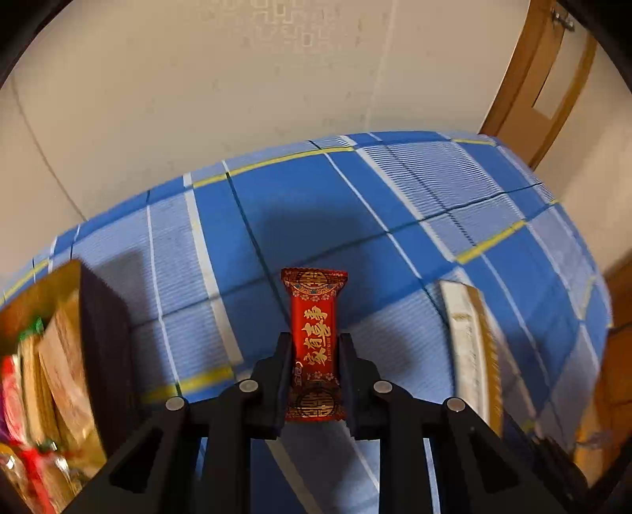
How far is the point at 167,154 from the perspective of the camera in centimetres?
20.4

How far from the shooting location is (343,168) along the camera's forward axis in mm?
210

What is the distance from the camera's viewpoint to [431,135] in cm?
26.8

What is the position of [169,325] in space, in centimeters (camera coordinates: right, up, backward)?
(-9.2, -3.2, -13.2)

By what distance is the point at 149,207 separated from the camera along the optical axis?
174 millimetres

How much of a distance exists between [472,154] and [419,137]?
0.301 ft

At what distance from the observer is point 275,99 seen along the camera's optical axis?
213mm

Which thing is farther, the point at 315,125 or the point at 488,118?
the point at 488,118

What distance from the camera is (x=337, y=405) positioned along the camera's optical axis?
9.6 centimetres

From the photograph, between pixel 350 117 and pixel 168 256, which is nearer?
pixel 168 256

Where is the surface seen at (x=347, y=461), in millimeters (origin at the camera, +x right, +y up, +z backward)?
(19, -103, -105)

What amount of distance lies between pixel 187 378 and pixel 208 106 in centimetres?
24.3

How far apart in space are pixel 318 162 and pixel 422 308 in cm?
15.7

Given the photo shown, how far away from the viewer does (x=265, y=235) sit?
0.17 m

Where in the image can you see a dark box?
(99, 316)

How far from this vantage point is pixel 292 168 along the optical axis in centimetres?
20.5

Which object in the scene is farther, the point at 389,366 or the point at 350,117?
the point at 350,117

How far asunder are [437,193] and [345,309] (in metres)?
0.16
